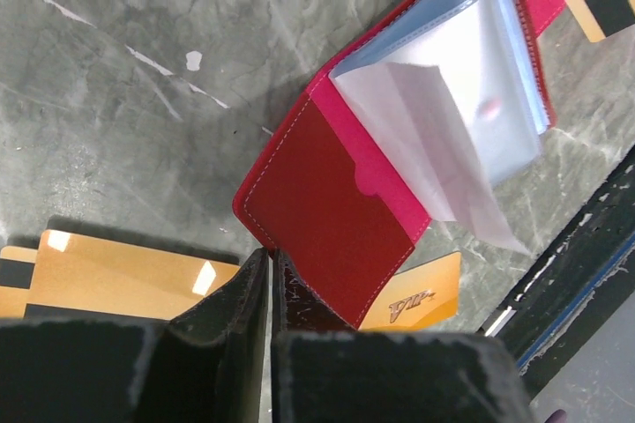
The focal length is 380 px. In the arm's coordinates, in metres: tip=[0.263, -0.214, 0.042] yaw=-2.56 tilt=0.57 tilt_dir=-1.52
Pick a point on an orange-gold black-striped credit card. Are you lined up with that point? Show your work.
Orange-gold black-striped credit card: pixel (603, 17)
Spot straight below the gripper: (252, 222)
Error right in the image: about 0.175 m
Error up in the image: about 0.091 m
Image right, in the arm's axes = (cos(yaw), sin(yaw)) = (cos(-2.56), sin(-2.56)) = (-0.836, -0.549)
Image up, in the arm's axes = (-sin(yaw), cos(yaw)) = (0.549, -0.836)
Move = error right * image right + error up * image up = 0.175 * (-0.836, -0.549) + 0.091 * (0.549, -0.836) = (-0.096, -0.172) m
Goal = tip + move = (0.263, -0.214) + (-0.096, -0.172) = (0.167, -0.386) m
Distance to move = sqrt((-0.096)^2 + (-0.172)^2) = 0.197 m
Lined up (within 0.02 m)? 0.197 >= 0.02, so no
